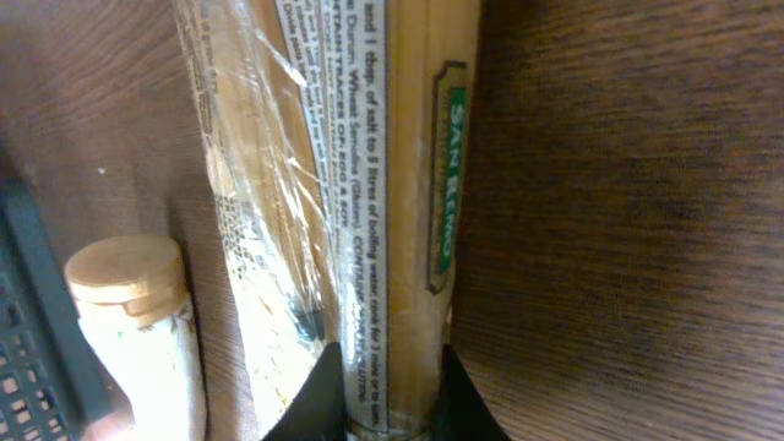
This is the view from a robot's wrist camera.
### How far away from the fingertips is the packet near <368, 159>? A rough figure will do.
2 in

